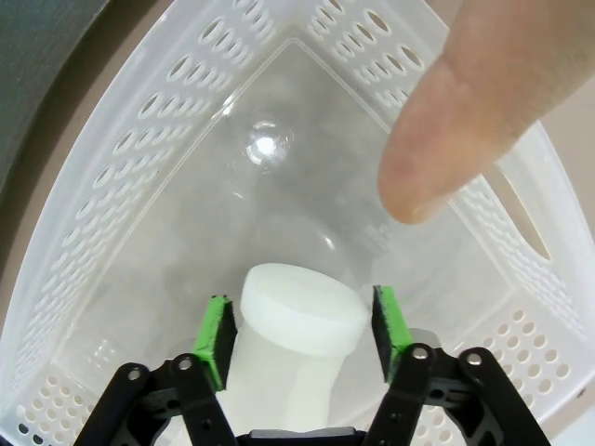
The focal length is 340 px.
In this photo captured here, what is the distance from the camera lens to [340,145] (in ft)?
0.464

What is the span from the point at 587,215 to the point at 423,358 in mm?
167

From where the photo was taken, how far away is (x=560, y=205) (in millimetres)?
73

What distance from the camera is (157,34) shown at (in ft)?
0.208

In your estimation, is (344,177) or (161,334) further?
(161,334)

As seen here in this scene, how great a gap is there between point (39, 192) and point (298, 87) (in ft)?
0.484

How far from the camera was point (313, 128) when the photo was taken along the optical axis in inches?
5.46

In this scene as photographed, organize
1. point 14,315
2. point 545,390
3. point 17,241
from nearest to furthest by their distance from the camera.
point 14,315 → point 545,390 → point 17,241

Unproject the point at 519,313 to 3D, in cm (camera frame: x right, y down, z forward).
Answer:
(13.1, 4.9, 16.6)

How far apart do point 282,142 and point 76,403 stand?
228 millimetres

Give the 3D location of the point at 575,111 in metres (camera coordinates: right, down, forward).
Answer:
(0.158, -0.068, 0.135)

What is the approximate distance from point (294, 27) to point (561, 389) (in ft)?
0.686

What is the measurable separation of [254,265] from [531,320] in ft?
0.520

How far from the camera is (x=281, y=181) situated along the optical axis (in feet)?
0.483

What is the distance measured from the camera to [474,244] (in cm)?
16.2

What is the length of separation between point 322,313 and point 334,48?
0.336ft

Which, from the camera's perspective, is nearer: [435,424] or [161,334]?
[435,424]

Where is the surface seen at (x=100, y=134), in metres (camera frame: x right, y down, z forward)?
(-0.052, -0.026, 0.076)

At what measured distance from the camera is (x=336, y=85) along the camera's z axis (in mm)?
131

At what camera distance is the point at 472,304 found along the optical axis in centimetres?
17.8

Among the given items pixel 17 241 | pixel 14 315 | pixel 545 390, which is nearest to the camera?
pixel 14 315

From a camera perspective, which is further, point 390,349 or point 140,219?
point 140,219

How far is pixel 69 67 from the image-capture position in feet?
0.399
